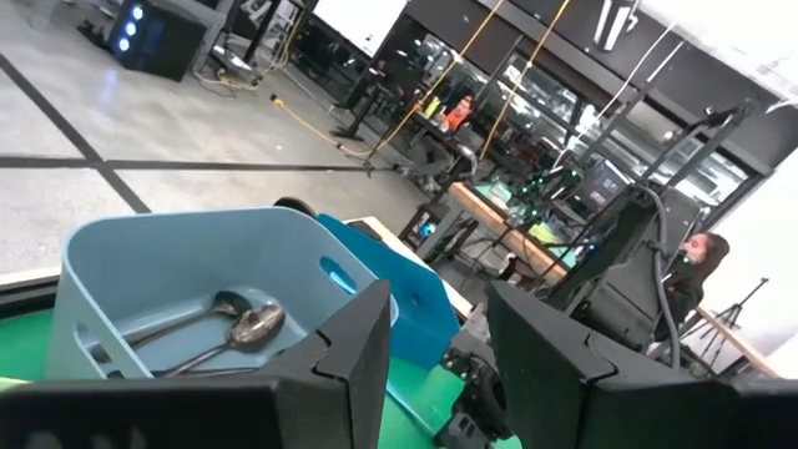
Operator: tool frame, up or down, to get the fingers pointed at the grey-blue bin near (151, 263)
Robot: down
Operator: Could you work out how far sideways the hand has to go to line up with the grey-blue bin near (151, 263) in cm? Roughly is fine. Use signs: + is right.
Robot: -22
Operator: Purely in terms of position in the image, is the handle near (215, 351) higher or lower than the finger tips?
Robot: lower
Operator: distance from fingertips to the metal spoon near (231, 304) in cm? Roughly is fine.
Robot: 39
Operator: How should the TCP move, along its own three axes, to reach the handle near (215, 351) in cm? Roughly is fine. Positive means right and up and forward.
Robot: -19, -19, +23
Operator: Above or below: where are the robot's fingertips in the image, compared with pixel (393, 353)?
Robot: above
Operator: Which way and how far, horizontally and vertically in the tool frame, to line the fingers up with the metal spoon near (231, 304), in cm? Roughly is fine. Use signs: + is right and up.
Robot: -20, -17
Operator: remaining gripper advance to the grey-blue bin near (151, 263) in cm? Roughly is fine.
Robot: 21
